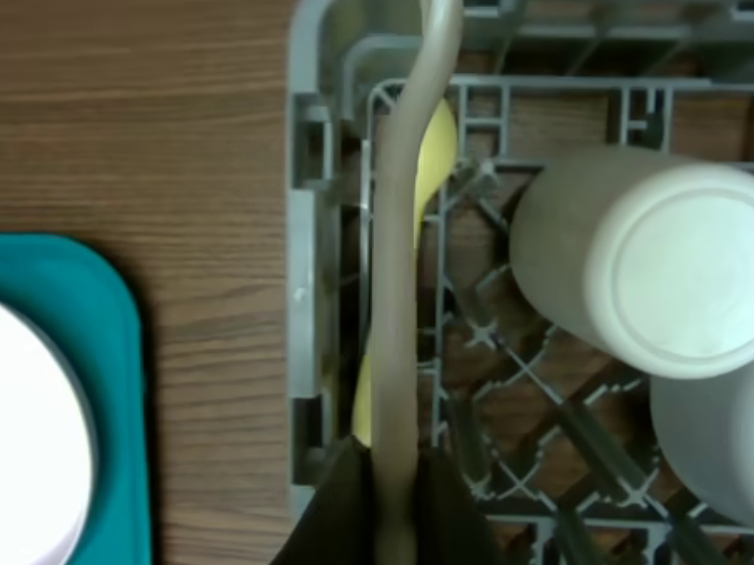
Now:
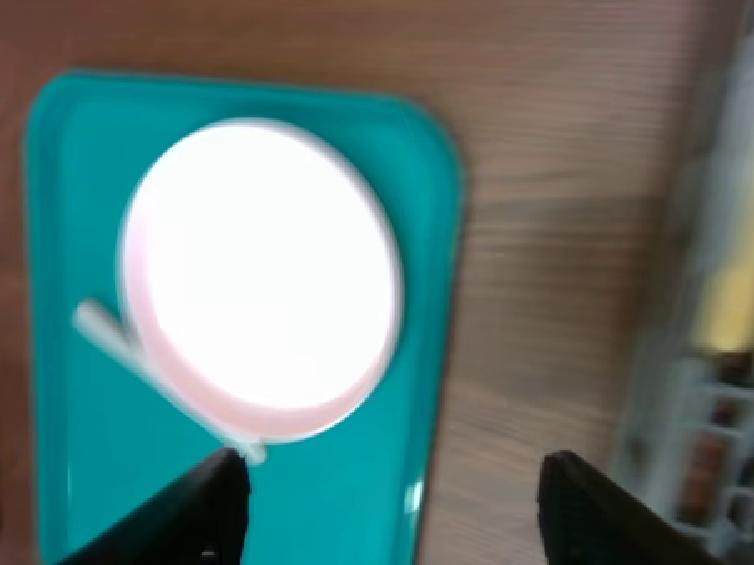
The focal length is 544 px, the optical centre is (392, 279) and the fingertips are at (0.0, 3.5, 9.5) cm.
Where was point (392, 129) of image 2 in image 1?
[63, 265]
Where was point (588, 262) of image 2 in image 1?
[274, 371]
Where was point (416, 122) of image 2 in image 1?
[87, 258]
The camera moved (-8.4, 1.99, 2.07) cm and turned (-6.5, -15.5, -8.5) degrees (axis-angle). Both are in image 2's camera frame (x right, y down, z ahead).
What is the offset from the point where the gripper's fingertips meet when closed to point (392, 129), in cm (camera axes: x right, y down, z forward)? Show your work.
In image 1: (63, 265)
Lens distortion: small
With the camera's turn undone = (63, 265) rotated by (6.5, 15.5, 8.5) degrees = (245, 174)
Shift in x = 245 - 392 = -147 px
Pixels from centre = 245 - 392 = -147 px
Depth = (focal length * move right - pixels from centre * move ahead) / shift = (544 * (-8.4) - (-147) * 2.07) / (-147) = (-4569.6 - (-304.29)) / (-147) = -4265.31 / (-147) = 29.0 cm
Right of the camera = (x - centre x) * depth / focal length = (392 - 392) * 29.0 / 544 = 0.0 cm
Down from the camera = (y - centre y) * depth / focal length = (129 - 279) * 29.0 / 544 = -8.0 cm
Offset = (right, down, depth) - fingertips = (0.0, -8.0, 29.0) - (0.0, 3.5, 9.5) = (0.0, -11.5, 19.5) cm
Between the fingers? no
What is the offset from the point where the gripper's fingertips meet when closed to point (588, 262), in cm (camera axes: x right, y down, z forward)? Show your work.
In image 1: (274, 371)
Lens distortion: small
With the camera's turn undone = (274, 371) rotated by (6.5, 15.5, 8.5) degrees = (416, 300)
Shift in x = 416 - 588 = -172 px
Pixels from centre = 416 - 392 = 24 px
Depth = (focal length * move right - pixels from centre * move ahead) / shift = (544 * (-8.4) - 24 * 2.07) / (-172) = (-4569.6 - 49.68) / (-172) = -4619.28 / (-172) = 26.9 cm
Right of the camera = (x - centre x) * depth / focal length = (588 - 392) * 26.9 / 544 = 9.7 cm
Down from the camera = (y - centre y) * depth / focal length = (262 - 279) * 26.9 / 544 = -0.8 cm
Offset = (right, down, depth) - fingertips = (9.7, -0.8, 26.9) - (0.0, 3.5, 9.5) = (9.7, -4.3, 17.4) cm
Between the fingers? no
